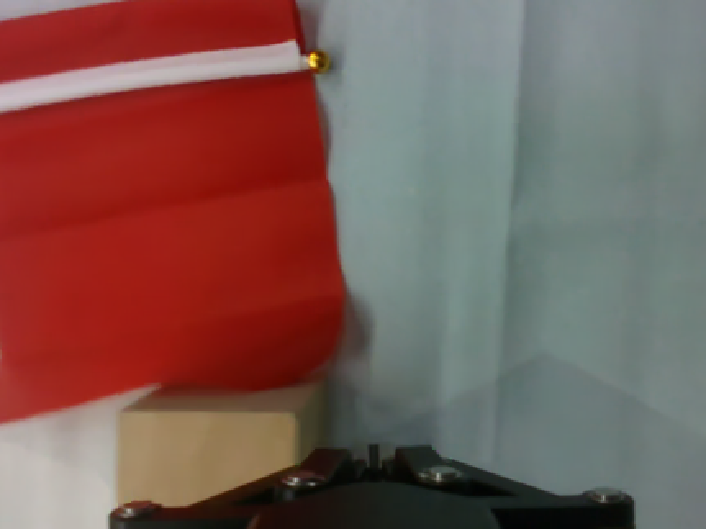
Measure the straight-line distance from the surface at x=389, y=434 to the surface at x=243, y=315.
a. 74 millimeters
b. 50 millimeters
a.
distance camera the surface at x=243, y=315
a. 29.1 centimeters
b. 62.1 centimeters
a.
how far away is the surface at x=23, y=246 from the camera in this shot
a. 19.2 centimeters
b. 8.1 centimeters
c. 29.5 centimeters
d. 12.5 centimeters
c.
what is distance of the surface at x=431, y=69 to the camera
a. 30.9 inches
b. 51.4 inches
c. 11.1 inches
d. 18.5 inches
c.
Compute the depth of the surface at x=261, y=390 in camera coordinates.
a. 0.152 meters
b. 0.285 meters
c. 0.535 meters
b.
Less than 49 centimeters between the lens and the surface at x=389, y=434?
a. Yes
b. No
a.
